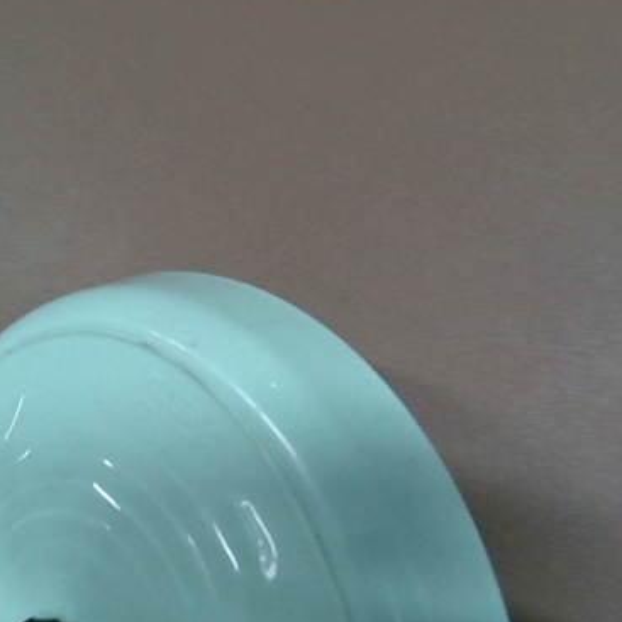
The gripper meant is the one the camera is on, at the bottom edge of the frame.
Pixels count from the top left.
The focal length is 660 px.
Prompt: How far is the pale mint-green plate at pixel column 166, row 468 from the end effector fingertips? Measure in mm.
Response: 65

